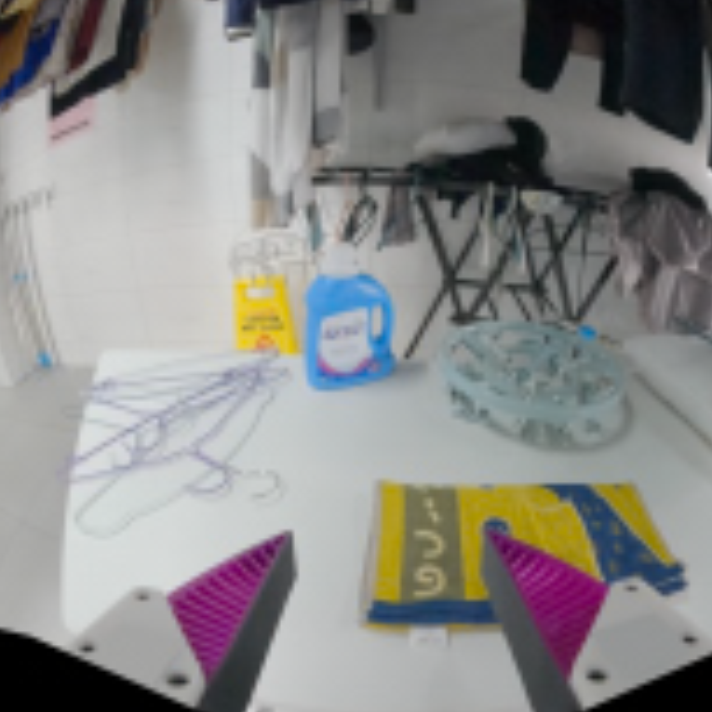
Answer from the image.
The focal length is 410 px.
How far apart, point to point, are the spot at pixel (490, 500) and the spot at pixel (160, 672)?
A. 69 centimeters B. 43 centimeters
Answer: B.
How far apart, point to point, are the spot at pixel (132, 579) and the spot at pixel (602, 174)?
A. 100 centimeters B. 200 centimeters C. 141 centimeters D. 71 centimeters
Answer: B.
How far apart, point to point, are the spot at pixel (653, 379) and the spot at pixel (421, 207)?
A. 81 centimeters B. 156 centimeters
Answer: A.
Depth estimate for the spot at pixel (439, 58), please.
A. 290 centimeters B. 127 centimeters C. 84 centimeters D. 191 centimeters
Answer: B.
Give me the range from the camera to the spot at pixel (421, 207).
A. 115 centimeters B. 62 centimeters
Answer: A.
